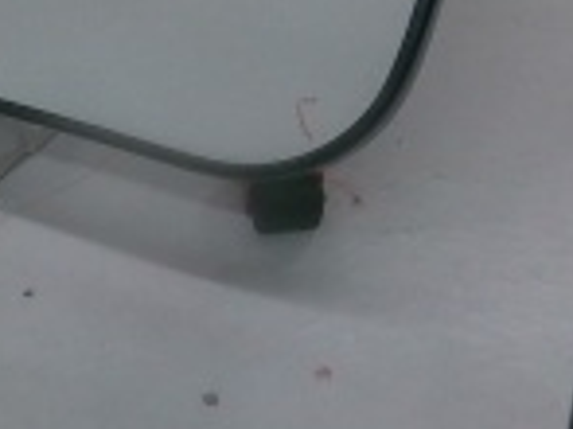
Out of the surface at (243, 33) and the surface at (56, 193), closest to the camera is the surface at (243, 33).
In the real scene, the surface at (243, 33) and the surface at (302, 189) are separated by 4.2 cm, point to point.
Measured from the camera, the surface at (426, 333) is 17.3 cm away.
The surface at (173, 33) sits 16.9 cm from the camera.
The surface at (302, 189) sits 19.3 cm from the camera.
